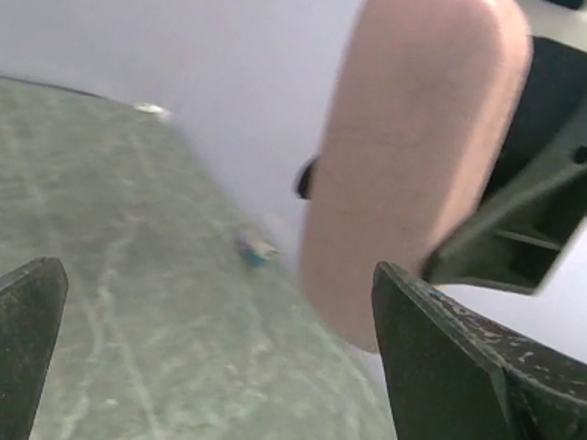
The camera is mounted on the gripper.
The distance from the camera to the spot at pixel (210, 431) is 48.7 centimetres.
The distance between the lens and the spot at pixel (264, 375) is 61.2 centimetres.
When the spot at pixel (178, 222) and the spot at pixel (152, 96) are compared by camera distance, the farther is the spot at pixel (152, 96).
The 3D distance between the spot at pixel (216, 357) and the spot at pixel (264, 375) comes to 6.8 centimetres.
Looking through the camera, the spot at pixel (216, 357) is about 56.7 centimetres away.
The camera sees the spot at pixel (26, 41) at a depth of 62.9 centimetres.
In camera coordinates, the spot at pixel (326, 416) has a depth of 64.5 centimetres.
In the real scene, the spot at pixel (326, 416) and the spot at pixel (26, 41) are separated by 52.6 centimetres, point to point.
